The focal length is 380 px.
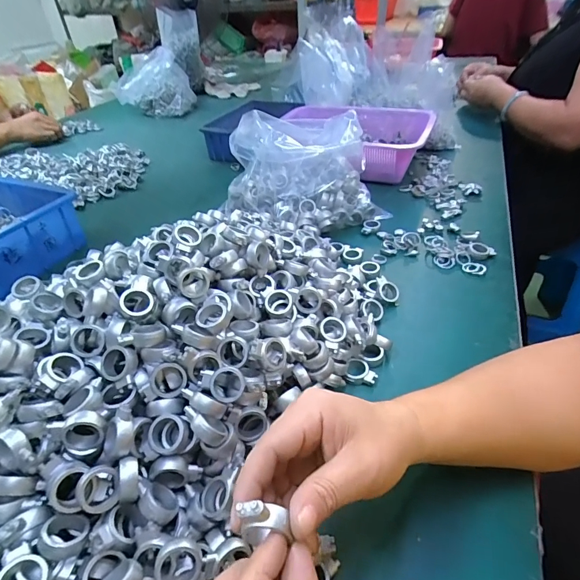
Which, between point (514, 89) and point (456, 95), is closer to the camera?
point (514, 89)

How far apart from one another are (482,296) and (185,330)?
1.131ft

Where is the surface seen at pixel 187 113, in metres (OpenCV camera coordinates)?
(-0.299, -0.512, 1.110)

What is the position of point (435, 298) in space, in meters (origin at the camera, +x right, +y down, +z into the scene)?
(0.173, 0.011, 0.456)

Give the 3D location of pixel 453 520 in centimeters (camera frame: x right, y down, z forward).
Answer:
(11.6, 16.3, 27.1)

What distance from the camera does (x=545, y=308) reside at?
141.4 centimetres

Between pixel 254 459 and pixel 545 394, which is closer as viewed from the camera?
pixel 254 459

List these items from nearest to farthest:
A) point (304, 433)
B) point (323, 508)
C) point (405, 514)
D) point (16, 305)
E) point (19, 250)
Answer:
point (323, 508), point (304, 433), point (405, 514), point (16, 305), point (19, 250)

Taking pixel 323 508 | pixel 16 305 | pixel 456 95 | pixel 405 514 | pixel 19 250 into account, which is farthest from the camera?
pixel 456 95

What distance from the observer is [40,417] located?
25.3 cm

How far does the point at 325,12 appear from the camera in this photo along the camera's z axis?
1099 mm

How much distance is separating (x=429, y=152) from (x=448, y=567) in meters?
0.681

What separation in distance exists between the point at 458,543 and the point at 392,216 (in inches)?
17.55

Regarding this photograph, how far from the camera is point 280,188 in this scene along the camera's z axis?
568 millimetres

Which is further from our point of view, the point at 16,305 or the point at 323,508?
the point at 16,305

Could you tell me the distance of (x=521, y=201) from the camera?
2.652 feet

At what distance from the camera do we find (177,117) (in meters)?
1.101

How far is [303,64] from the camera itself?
0.782m

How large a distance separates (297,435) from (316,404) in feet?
0.071

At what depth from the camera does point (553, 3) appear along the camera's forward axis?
1.483 m

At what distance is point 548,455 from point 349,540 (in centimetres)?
15.3

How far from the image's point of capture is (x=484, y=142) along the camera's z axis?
763mm

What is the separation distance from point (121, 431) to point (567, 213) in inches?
38.61
